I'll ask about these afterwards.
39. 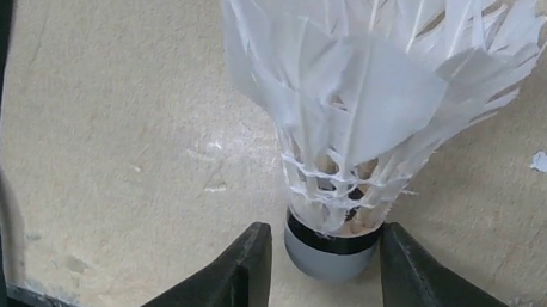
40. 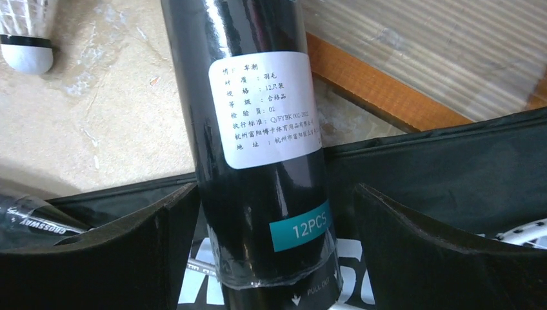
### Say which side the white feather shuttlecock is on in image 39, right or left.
right

